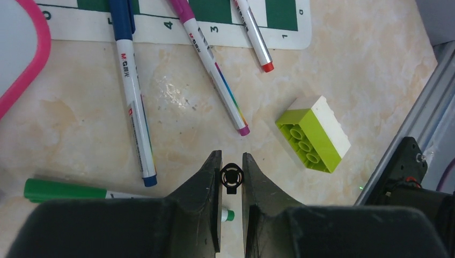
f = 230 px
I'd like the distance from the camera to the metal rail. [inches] About 14.0 inches.
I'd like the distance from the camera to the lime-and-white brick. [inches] About 8.0 inches.
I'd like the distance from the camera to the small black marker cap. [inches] About 4.7 inches.
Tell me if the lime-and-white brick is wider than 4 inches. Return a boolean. False
